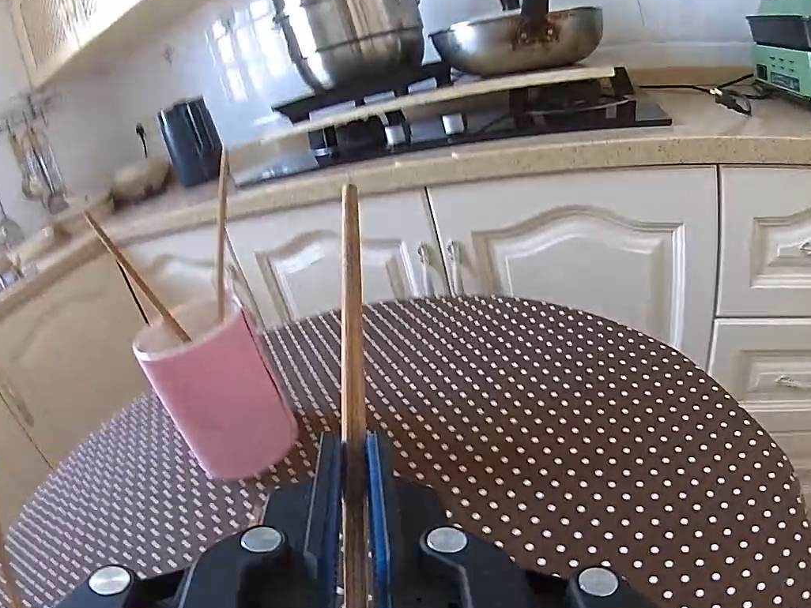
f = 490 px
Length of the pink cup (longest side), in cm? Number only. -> 13.4
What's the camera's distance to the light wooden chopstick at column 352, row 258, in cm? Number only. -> 18.3
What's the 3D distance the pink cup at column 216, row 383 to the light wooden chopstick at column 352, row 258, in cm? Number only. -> 15.4
